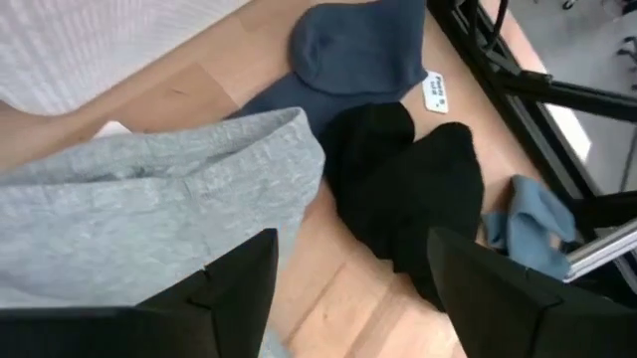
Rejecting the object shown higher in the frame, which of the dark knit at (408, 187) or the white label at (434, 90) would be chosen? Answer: the dark knit
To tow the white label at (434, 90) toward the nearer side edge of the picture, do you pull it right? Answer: yes
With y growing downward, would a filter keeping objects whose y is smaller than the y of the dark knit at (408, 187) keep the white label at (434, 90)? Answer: yes
